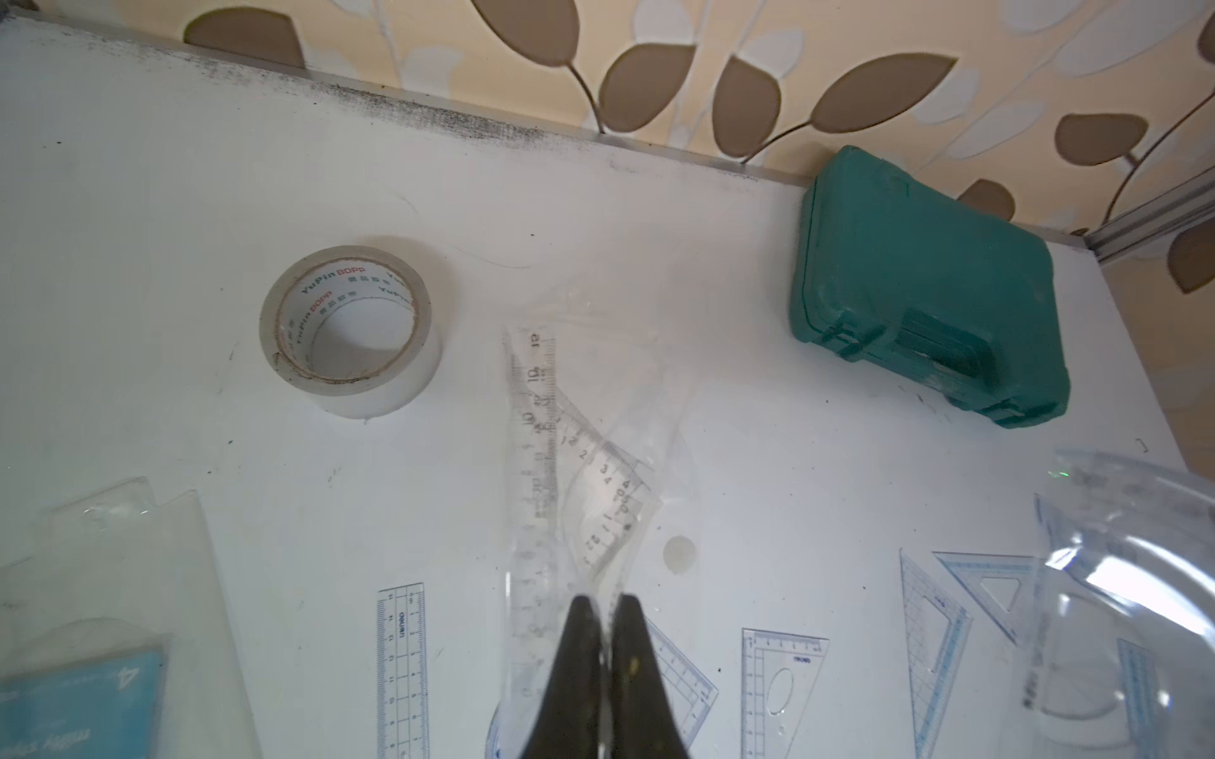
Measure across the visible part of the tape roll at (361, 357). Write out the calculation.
Real span: about 9.6 cm
Opposite edges: (306, 392), (404, 262)
Apparent span = sqrt((404 - 306)^2 + (392 - 262)^2) = 163 px
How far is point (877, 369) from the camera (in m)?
0.396
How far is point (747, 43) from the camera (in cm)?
36.7
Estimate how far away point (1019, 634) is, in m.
0.337
